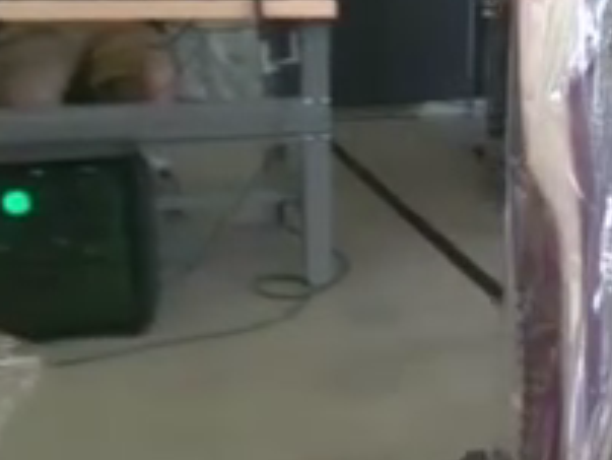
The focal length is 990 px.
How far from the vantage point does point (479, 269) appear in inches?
127.15

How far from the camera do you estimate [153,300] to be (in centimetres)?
283.1

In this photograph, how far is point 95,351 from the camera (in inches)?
106.15

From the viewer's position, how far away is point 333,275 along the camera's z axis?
318.2 cm

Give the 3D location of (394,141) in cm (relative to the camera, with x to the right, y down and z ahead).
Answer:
(45.1, -43.3, 493.3)

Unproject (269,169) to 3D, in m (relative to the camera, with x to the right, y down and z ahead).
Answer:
(-0.114, -0.207, 3.523)

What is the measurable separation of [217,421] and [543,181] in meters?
2.280

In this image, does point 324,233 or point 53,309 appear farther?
point 324,233

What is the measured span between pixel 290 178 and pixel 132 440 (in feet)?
4.534

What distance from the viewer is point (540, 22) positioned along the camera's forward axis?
0.264ft

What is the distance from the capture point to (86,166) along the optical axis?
2.672m

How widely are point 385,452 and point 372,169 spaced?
244.4 centimetres

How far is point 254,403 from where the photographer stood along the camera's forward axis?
2.378 meters

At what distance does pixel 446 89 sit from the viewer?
4.874m

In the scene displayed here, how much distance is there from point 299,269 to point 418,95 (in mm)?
1893

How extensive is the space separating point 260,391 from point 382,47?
2678 millimetres

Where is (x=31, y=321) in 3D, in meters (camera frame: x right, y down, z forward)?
(-0.713, 0.248, 2.726)

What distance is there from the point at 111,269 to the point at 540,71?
2.719m

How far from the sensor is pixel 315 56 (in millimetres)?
2932
